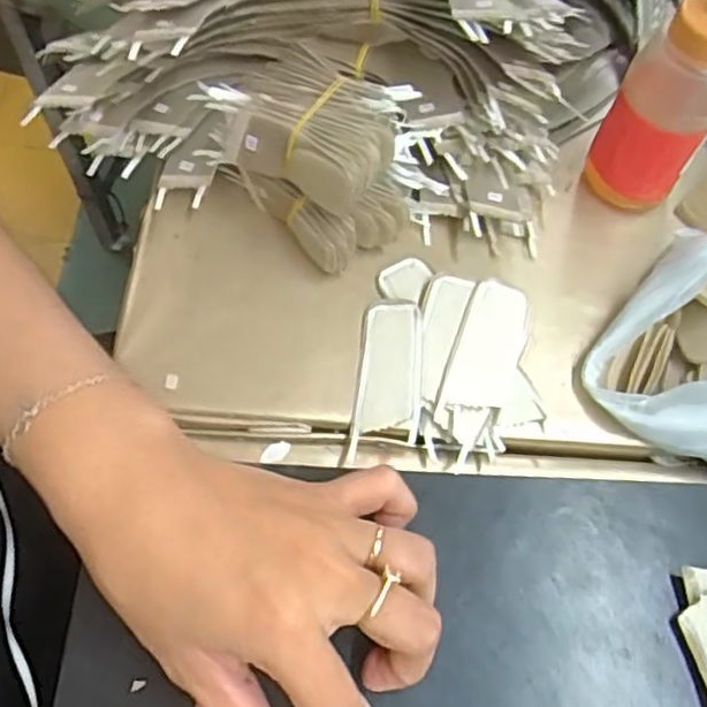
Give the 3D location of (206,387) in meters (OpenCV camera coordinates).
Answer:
(-0.070, 0.016, 0.352)

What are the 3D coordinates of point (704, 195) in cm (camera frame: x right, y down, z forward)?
(19.7, -8.9, 40.1)

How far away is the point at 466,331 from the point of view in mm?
357

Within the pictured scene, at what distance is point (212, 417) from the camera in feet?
1.135

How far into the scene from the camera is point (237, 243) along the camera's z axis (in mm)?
391

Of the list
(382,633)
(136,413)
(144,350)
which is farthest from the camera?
(144,350)

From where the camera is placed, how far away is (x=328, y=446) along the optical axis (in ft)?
1.140

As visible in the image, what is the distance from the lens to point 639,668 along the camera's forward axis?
28.5cm

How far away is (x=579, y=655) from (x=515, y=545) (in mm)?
49

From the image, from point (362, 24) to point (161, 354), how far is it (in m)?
0.209

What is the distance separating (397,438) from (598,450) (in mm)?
98

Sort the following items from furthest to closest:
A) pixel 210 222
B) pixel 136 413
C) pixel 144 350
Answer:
pixel 210 222
pixel 144 350
pixel 136 413

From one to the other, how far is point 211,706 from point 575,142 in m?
0.351

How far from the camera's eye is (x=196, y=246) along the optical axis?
387 mm

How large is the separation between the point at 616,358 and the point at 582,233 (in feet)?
0.287

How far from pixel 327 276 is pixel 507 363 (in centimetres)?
10.3

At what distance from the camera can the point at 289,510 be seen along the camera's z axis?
0.263 meters

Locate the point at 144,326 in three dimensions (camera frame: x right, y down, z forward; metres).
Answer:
(-0.102, -0.013, 0.364)

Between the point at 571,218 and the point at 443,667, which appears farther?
the point at 571,218

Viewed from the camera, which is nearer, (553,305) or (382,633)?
(382,633)

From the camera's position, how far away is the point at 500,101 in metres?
0.358

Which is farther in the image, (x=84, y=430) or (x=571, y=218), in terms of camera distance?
(x=571, y=218)

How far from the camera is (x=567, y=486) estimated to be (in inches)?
12.53
